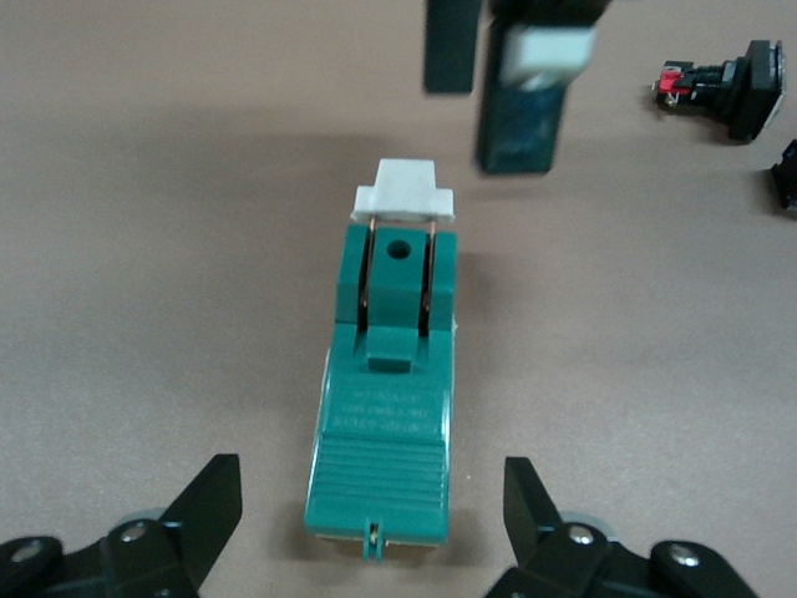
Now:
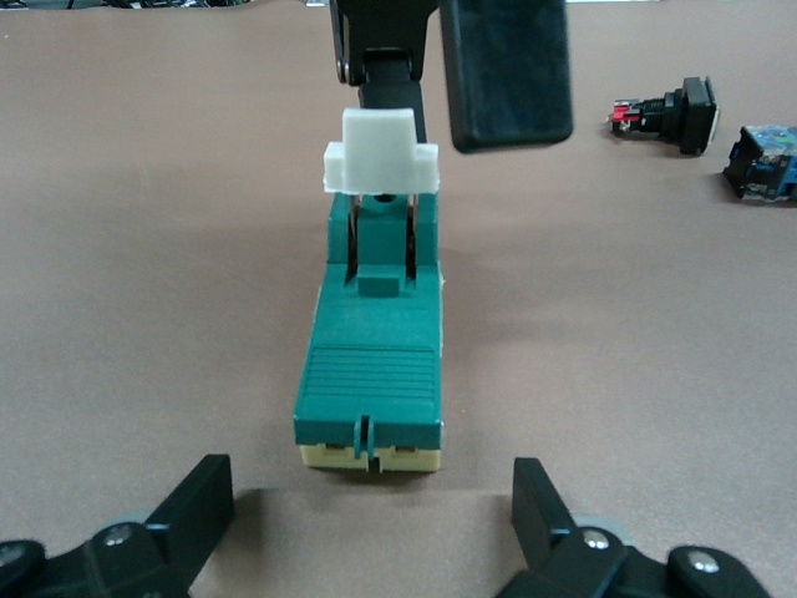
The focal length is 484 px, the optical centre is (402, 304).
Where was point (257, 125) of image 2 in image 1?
[254, 73]
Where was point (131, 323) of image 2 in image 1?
[135, 354]
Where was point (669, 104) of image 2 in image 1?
[727, 77]
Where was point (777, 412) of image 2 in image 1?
[775, 492]
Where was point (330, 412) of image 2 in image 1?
[340, 518]
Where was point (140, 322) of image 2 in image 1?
[144, 353]
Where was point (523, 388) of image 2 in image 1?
[529, 452]
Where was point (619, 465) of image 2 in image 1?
hidden
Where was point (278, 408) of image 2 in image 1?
[288, 465]
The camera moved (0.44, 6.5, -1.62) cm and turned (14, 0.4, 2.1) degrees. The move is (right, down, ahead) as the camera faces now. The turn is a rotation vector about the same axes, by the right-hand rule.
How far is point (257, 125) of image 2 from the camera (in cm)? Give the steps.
In image 1: (254, 73)
Lens distortion: small
Without the rotation = (254, 73) rotated by (-14, -0.4, -2.1) degrees = (256, 210)
Disparity in y = 210 − 125 = 85 px
Pixels from centre = 210 − 304 = -94 px
Depth = (focal length × move down − pixels from centre × move ahead) ÷ disparity = (484 × 6.5 − (-94) × (-1.62)) ÷ 85 = (3146 − 152.28) ÷ 85 = 2993.72 ÷ 85 = 35.2 cm
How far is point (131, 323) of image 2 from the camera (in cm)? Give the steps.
In image 1: (135, 354)
Lens distortion: small
Without the rotation = (135, 354) rotated by (-14, -0.4, -2.1) degrees = (119, 490)
Disparity in y = 490 − 323 = 167 px
Pixels from centre = 490 − 304 = 186 px
Depth = (focal length × move down − pixels from centre × move ahead) ÷ disparity = (484 × 6.5 − 186 × (-1.62)) ÷ 167 = (3146 − (-301.32)) ÷ 167 = 3447.32 ÷ 167 = 20.6 cm
